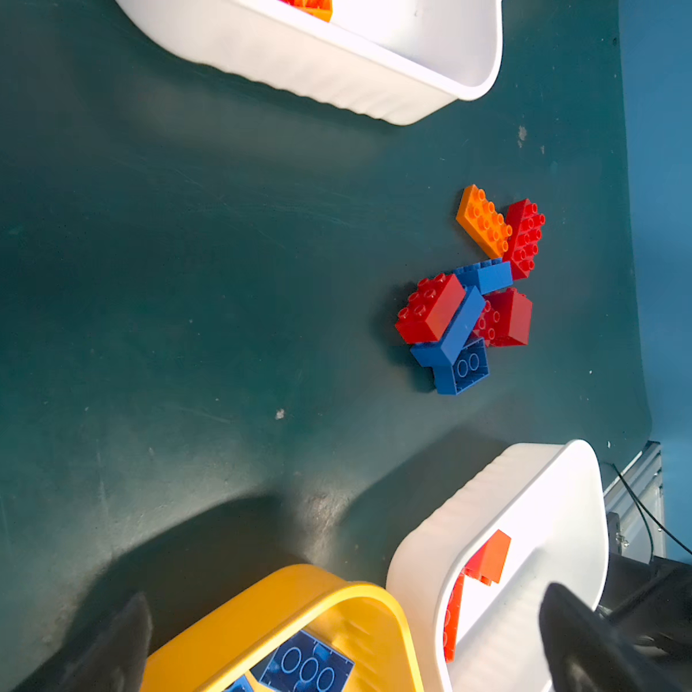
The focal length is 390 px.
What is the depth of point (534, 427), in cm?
42.1
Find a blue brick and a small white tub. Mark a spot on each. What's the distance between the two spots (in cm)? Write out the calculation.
Blue brick: at (432, 354), depth ≈ 29.2 cm
Small white tub: at (497, 652), depth ≈ 35.4 cm
Gap across the image ≈ 26.1 cm
Depth gap = 35.4 − 29.2 = 6.2 cm
Distance = √(gap across the image² + depth gap²) = √(26.1² + 6.2²) = 26.8 cm
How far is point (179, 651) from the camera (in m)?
0.191
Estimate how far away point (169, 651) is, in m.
0.194
